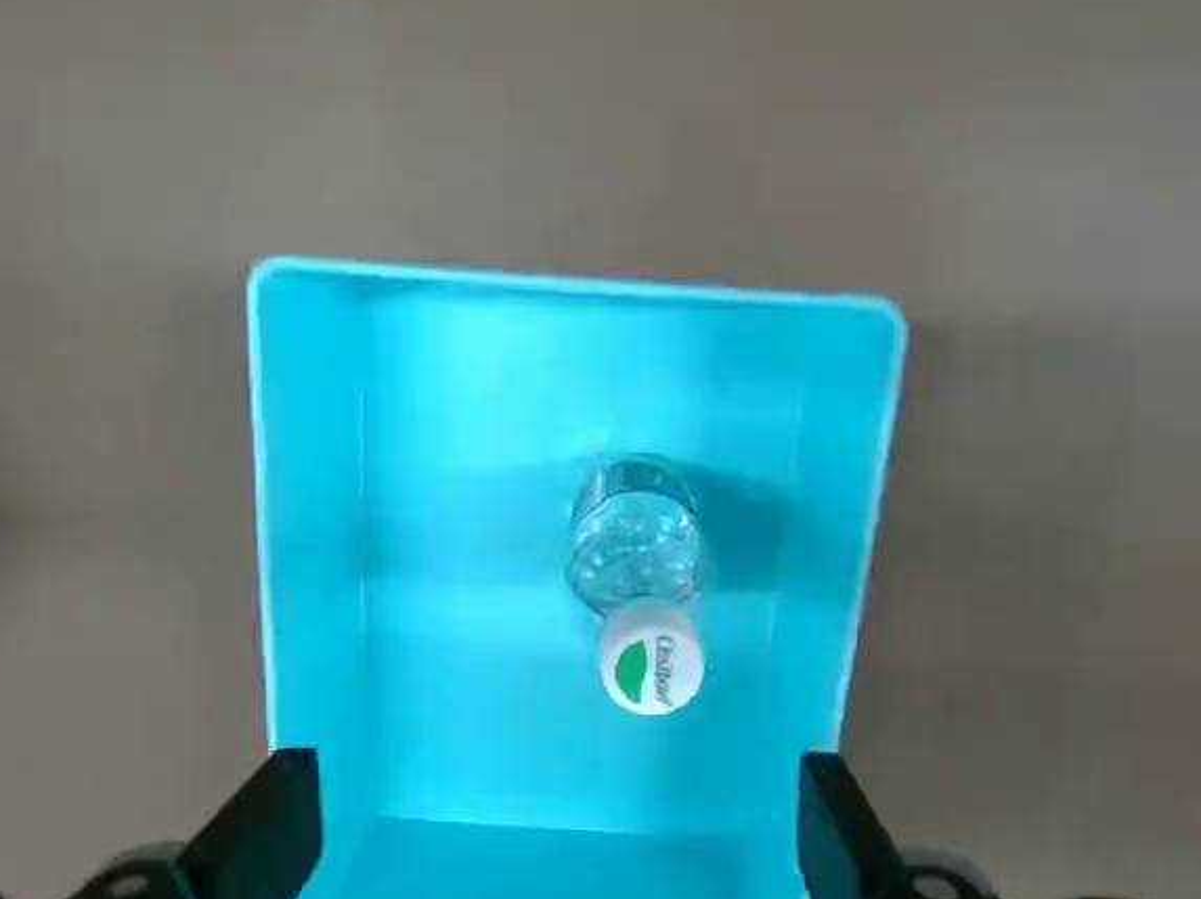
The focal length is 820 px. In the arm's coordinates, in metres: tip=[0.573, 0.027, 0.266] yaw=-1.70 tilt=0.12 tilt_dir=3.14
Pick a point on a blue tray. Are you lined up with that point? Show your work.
Blue tray: at (527, 832)
Spot straight below the gripper: (587, 517)
Error right in the image ≈ -0.039 m
Error up in the image ≈ -0.211 m
Image right, in the arm's axes = (cos(yaw), sin(yaw)) = (cos(-1.70), sin(-1.70)) = (-0.129, -0.992)
Image up, in the arm's axes = (-sin(yaw), cos(yaw)) = (0.992, -0.129)
Move = error right · image right + error up · image up = -0.039 · (-0.129, -0.992) + (-0.211) · (0.992, -0.129) = (-0.204, 0.066) m
Goal = tip + move = (0.573, 0.027) + (-0.204, 0.066) = (0.369, 0.093) m
Length of the move = √((-0.204)² + 0.066²) = 0.214 m
Lined up (within 0.02 m)? 0.214 ≥ 0.02, so no
